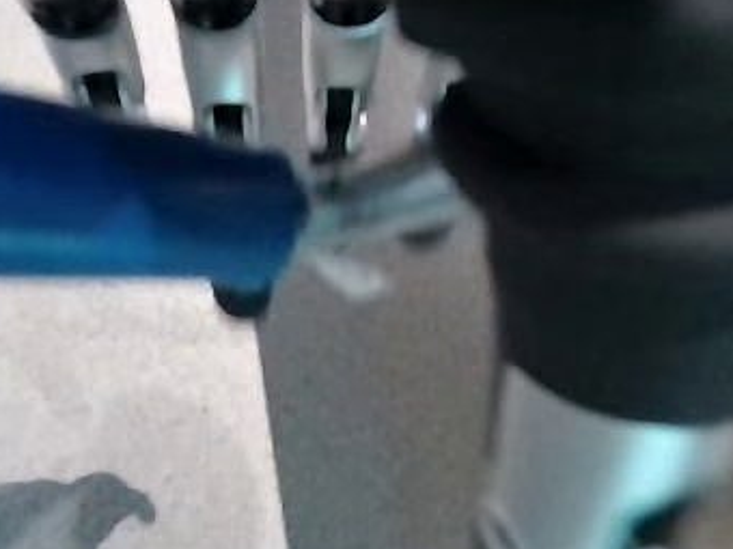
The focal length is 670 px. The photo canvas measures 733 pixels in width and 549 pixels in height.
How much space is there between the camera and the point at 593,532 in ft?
0.438

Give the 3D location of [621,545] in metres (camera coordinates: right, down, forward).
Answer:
(0.052, 0.055, 0.135)

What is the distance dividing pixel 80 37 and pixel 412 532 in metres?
0.414

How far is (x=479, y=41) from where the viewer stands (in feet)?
0.307

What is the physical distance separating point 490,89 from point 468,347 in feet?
1.657

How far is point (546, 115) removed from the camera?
93 mm

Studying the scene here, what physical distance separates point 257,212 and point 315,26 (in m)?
0.062

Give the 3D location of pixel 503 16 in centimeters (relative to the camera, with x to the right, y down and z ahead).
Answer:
(1.6, -3.0, 8.9)

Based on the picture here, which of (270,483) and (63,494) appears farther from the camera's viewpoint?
(270,483)

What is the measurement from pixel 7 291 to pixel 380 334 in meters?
0.272

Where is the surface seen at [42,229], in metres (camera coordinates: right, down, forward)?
(-0.057, -0.008, 0.118)

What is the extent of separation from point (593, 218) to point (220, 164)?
0.082m

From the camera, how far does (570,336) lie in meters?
0.112

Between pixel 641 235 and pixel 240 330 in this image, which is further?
pixel 240 330

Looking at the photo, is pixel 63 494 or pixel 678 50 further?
pixel 63 494

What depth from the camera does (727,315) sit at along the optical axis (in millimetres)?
102

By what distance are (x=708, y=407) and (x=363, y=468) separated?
389 mm

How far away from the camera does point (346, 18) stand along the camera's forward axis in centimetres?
18.4

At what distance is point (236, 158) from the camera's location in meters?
0.152

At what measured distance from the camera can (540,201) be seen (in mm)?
100

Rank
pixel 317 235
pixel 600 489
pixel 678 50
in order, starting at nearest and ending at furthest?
pixel 678 50 → pixel 600 489 → pixel 317 235

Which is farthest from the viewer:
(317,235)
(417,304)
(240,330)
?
(417,304)

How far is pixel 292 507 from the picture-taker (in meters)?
0.434
